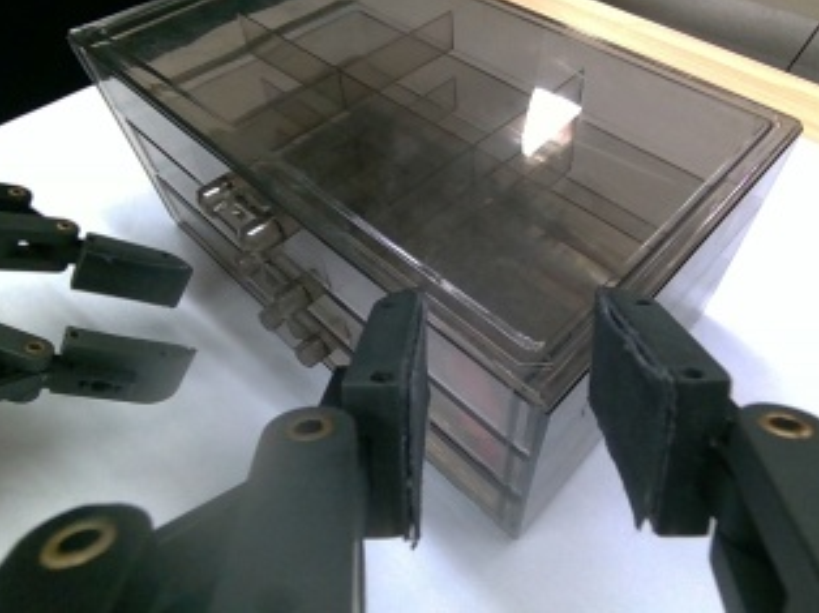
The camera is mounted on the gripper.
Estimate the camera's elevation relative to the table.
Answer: About 211mm
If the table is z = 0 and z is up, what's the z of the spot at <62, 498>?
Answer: About 0mm
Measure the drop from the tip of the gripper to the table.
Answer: About 117mm
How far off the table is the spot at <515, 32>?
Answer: About 92mm
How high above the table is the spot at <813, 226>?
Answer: About 0mm
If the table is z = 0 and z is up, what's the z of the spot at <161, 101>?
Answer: About 102mm
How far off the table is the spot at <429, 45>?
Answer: About 74mm
